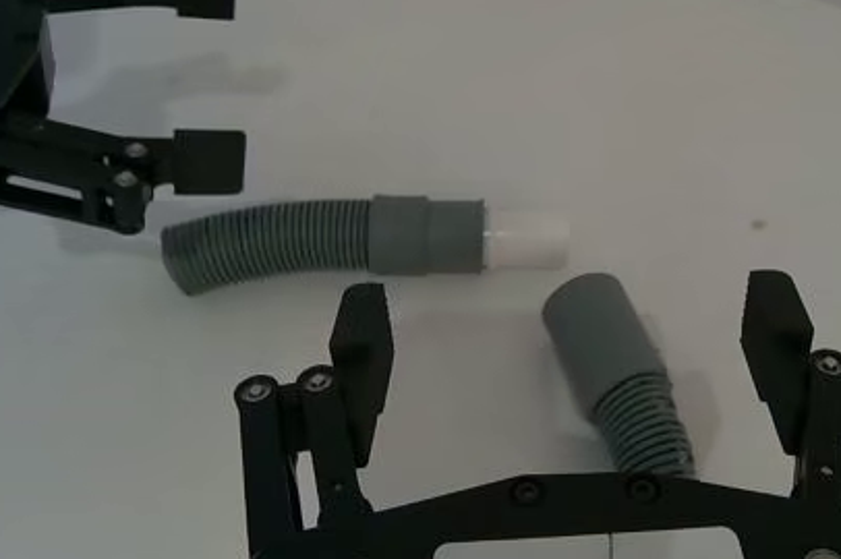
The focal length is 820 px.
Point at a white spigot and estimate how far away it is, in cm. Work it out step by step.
Position in the image: (518, 239)
Edge pixels: (485, 239), (568, 239)
Apparent size = 568 - 485 = 83 px
Physical size ≈ 2.8 cm
Distance = focal length · physical size / apparent size = 820 · 2.8 / 83 = 27.7 cm
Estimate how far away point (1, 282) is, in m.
0.27
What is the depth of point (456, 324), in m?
0.26
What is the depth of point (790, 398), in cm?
15.2
